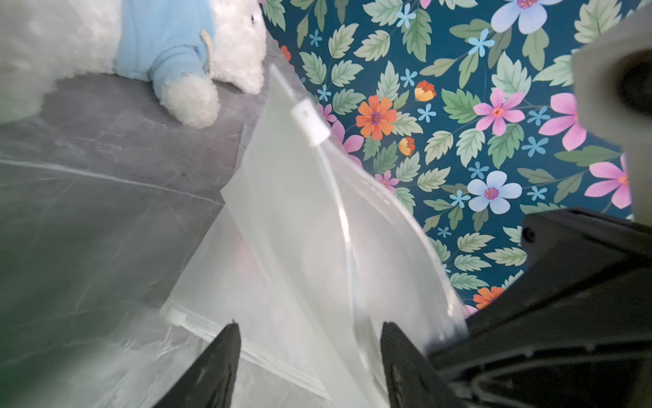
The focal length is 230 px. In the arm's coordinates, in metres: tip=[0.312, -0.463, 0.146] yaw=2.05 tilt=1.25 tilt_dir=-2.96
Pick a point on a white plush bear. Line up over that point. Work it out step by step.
White plush bear: pixel (180, 44)
Going straight down, the gripper lands at: (201, 362)
Gap right in the image ≈ -0.109 m
Gap up in the image ≈ 0.215 m
Image right, in the arm's axes = (cos(yaw), sin(yaw)) = (cos(2.05), sin(2.05)) = (-0.461, 0.887)
Image up, in the arm's axes = (-sin(yaw), cos(yaw)) = (-0.887, -0.461)
Move = gap right · image right + gap up · image up = -0.109 · (-0.461, 0.887) + 0.215 · (-0.887, -0.461) = (-0.140, -0.196) m
New position = tip + move = (0.312, -0.463) + (-0.140, -0.196) = (0.172, -0.659) m
Distance to move = √((-0.140)² + (-0.196)²) = 0.241 m
Lined up before the move (within 0.02 m)? 0.241 ≥ 0.02, so no
